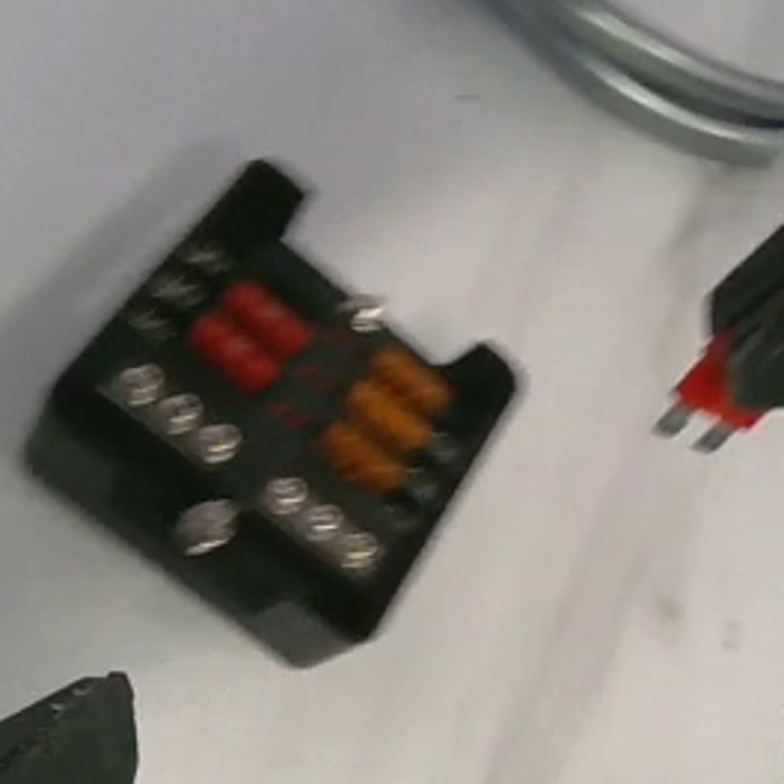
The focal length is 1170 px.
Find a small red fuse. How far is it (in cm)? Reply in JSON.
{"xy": [218, 340], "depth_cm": 25.2}
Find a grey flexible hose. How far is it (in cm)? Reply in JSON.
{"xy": [702, 102], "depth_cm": 37.8}
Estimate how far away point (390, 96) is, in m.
0.335
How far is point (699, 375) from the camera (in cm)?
17.3
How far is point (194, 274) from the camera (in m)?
0.265
